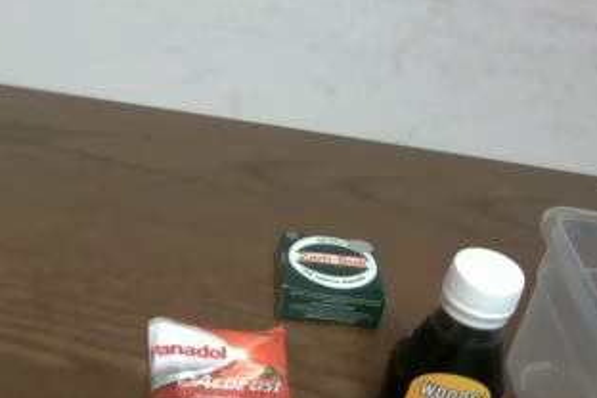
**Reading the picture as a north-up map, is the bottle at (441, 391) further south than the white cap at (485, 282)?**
yes

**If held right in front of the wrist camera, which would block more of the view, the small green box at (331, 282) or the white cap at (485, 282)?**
the small green box

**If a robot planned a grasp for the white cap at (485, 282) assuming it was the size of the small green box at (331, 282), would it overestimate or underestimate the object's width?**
overestimate

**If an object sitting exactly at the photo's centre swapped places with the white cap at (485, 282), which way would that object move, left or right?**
right

